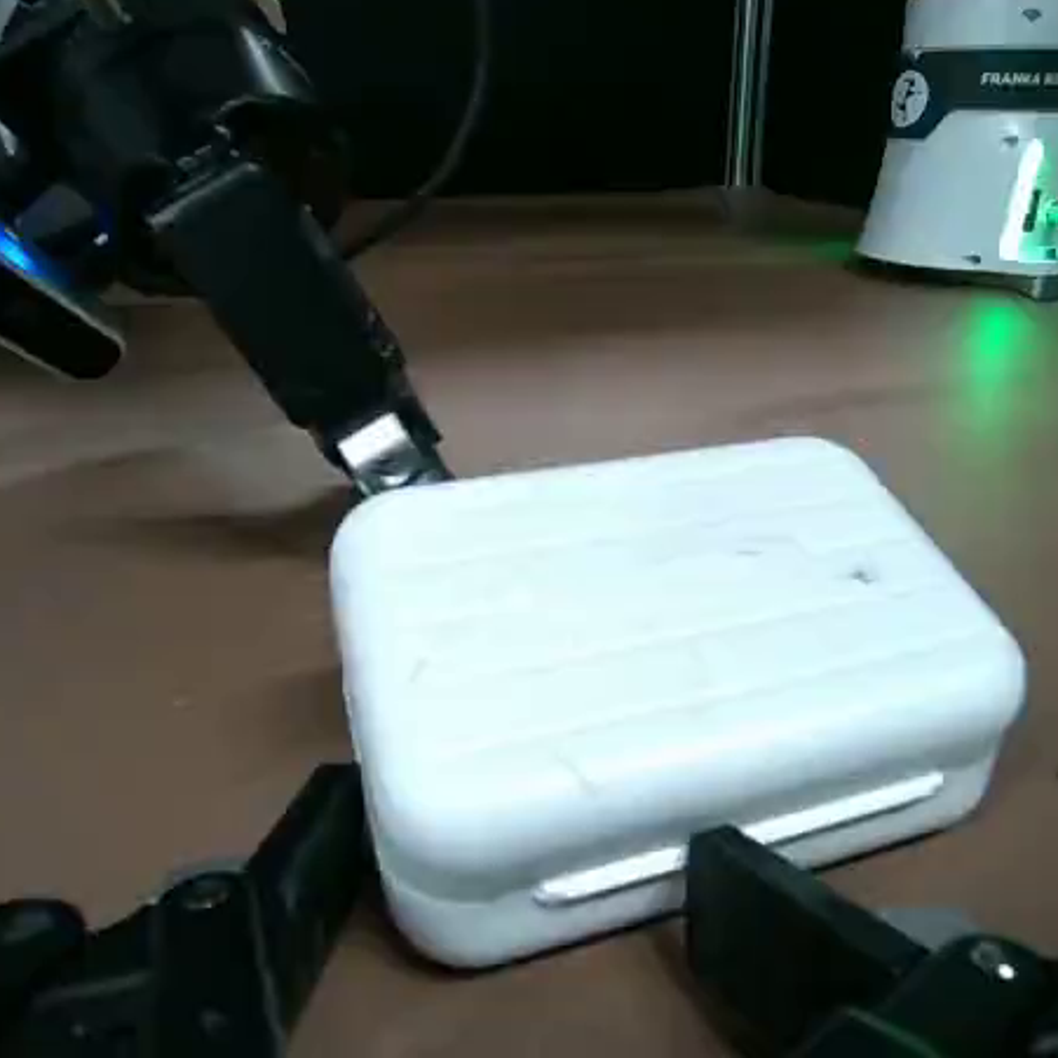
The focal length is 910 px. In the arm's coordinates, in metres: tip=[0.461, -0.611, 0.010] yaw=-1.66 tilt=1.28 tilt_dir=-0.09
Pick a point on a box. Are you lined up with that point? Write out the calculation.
Box: pixel (658, 639)
Spot straight below the gripper: (542, 802)
Offset right in the picture ~ 0.019 m
Offset up in the picture ~ -0.002 m
Picture right, in the arm's axes = (cos(yaw), sin(yaw)) = (cos(-1.66), sin(-1.66)) = (-0.089, -0.996)
Picture up, in the arm's axes = (-sin(yaw), cos(yaw)) = (0.996, -0.089)
Move = offset right * picture right + offset up * picture up = 0.019 * (-0.089, -0.996) + (-0.002) * (0.996, -0.089) = (-0.004, -0.019) m
Goal = tip + move = (0.461, -0.611) + (-0.004, -0.019) = (0.457, -0.630) m
Length of the move = sqrt((-0.004)**2 + (-0.019)**2) = 0.019 m
Lined up (within 0.02 m)? 0.019 < 0.02, so yes
